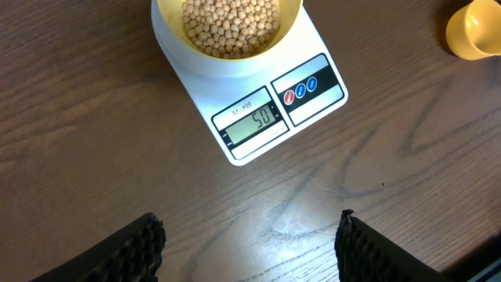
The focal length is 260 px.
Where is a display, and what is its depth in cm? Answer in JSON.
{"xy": [260, 118], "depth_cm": 27.1}
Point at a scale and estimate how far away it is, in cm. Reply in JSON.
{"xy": [261, 97], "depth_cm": 26.8}
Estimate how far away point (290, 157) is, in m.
0.292
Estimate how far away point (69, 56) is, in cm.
27.2
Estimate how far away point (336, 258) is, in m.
0.298
